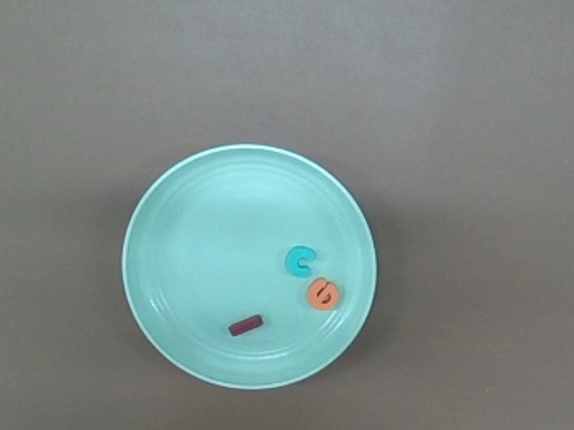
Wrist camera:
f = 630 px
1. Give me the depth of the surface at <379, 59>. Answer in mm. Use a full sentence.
The surface at <379, 59> has a depth from the camera of 485 mm.
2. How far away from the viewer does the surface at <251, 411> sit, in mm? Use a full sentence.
In this image, the depth of the surface at <251, 411> is roughly 535 mm.
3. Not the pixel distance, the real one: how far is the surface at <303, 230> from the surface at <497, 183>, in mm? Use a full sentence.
Measured in 3D, the distance from the surface at <303, 230> to the surface at <497, 183> is 159 mm.
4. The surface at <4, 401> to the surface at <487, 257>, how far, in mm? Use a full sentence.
The vector from the surface at <4, 401> to the surface at <487, 257> has a length of 431 mm.
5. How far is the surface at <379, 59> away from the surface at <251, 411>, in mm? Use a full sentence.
In the real scene, the surface at <379, 59> and the surface at <251, 411> are separated by 310 mm, point to point.
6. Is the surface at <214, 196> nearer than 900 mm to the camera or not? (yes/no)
Yes
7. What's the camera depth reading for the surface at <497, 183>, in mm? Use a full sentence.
Seen from the camera, the surface at <497, 183> lies at a depth of 499 mm.
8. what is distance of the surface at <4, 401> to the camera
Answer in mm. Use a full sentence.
The surface at <4, 401> appears at a camera distance of 538 mm.
